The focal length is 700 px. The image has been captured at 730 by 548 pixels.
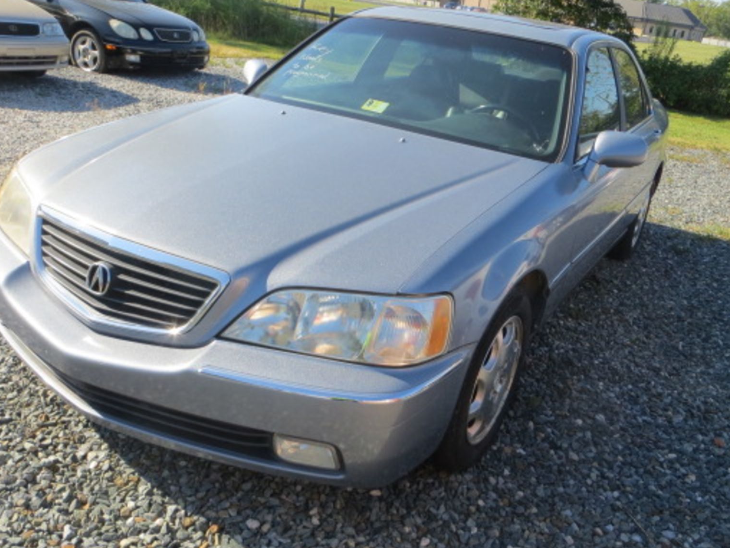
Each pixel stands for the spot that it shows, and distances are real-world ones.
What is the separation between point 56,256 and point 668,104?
18153mm

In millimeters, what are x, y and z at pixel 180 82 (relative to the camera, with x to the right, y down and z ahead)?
(-2764, -2865, 10689)

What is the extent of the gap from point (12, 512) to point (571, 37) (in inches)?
131

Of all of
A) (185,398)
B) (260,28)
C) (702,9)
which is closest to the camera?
(185,398)

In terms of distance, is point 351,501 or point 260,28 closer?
point 351,501

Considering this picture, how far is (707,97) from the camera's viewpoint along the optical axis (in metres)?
17.4

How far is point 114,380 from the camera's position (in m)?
2.17

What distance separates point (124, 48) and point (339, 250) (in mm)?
8976

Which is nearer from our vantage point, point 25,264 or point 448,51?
point 25,264

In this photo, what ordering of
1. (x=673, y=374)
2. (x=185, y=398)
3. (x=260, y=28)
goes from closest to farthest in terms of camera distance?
(x=185, y=398), (x=673, y=374), (x=260, y=28)

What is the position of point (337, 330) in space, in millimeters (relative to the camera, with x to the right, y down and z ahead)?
(-83, 169, 2114)

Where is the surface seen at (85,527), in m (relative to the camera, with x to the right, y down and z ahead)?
(-0.90, 0.82, 2.29)

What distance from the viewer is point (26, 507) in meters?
2.34

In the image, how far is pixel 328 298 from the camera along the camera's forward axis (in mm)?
2133

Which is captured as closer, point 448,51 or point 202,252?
point 202,252

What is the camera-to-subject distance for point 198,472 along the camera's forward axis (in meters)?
2.57

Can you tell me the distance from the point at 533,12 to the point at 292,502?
1694cm

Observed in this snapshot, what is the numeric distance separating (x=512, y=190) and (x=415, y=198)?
424 mm

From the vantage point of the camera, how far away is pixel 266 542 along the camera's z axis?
2300mm

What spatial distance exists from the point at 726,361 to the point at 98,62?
9241 mm

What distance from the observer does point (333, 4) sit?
180 feet

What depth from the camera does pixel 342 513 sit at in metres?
2.46

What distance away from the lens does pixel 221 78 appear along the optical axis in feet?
37.7
